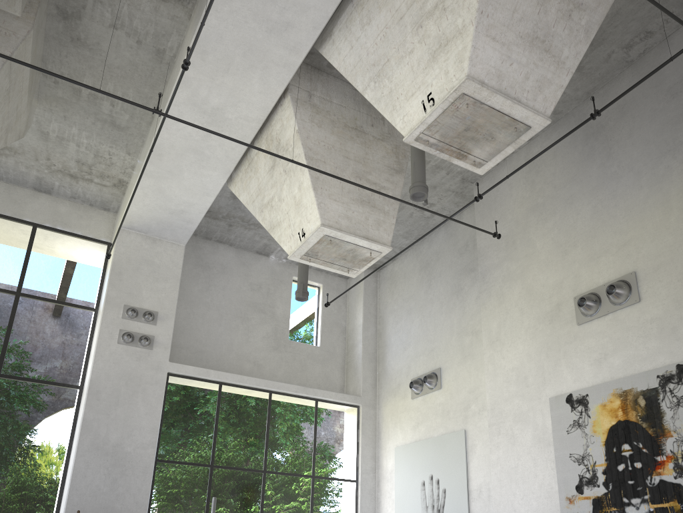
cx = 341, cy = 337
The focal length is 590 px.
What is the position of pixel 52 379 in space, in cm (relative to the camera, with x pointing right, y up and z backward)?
(-1396, -198, -2829)

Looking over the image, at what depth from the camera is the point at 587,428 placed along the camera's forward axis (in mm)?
8199

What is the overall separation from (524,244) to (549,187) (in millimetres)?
1017

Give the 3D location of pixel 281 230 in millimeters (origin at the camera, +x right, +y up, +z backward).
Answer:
(-952, 1701, -9242)

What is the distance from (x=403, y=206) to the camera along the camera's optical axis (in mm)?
12534

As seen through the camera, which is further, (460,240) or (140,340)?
(460,240)

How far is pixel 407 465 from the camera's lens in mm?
12461

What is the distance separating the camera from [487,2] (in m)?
5.66

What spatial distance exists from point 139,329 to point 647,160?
938cm

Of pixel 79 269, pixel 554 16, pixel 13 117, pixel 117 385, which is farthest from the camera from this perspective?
pixel 79 269

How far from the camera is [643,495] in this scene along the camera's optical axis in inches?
287

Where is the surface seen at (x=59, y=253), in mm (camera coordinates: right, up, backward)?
(-12813, 3833, -26574)

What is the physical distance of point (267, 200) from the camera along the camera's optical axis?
956 centimetres

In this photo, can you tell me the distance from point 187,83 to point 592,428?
7556 millimetres

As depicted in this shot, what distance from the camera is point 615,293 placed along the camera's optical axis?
26.3 feet

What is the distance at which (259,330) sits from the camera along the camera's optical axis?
1402cm

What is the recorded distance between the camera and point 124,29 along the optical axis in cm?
853

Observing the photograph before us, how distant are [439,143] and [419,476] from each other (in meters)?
7.38

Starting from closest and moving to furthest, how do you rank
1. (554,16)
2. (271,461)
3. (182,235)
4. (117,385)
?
(554,16)
(117,385)
(182,235)
(271,461)

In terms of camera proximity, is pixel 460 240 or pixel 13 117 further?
pixel 460 240

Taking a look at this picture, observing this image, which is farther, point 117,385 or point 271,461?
point 271,461

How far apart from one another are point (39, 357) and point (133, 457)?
20.4 metres

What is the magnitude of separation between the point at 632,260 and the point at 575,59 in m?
3.10
